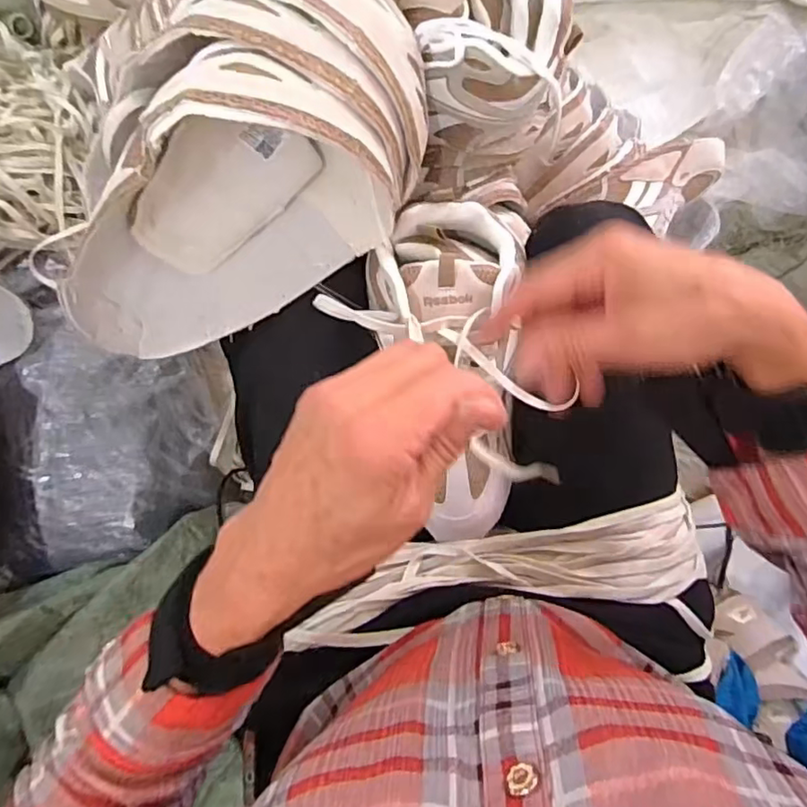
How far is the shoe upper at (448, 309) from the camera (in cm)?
42.3
